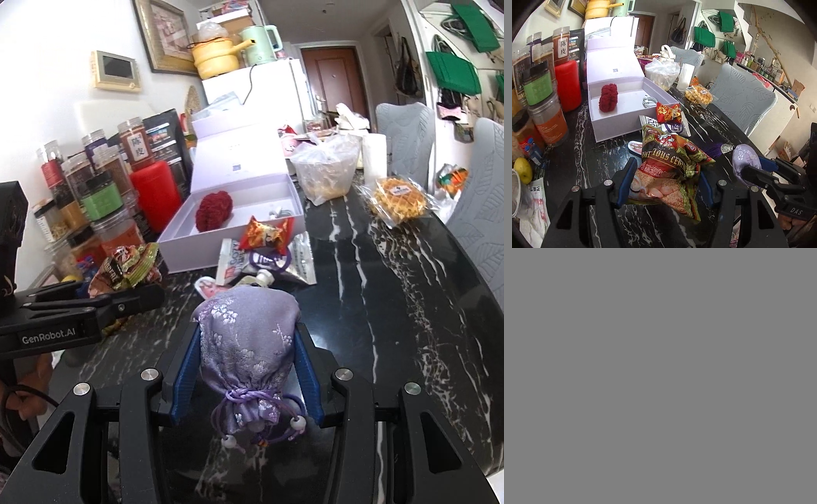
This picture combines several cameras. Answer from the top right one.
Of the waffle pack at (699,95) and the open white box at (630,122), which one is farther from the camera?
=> The waffle pack
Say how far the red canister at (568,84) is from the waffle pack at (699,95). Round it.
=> ~17 inches
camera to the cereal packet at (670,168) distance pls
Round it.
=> ~3 inches
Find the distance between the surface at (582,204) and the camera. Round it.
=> ~2 inches
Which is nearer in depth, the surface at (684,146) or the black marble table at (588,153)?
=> The surface at (684,146)
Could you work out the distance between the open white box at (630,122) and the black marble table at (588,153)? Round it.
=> ~5 inches
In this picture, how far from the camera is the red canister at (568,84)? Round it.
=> ~9 inches
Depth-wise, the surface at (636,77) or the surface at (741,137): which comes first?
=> The surface at (741,137)
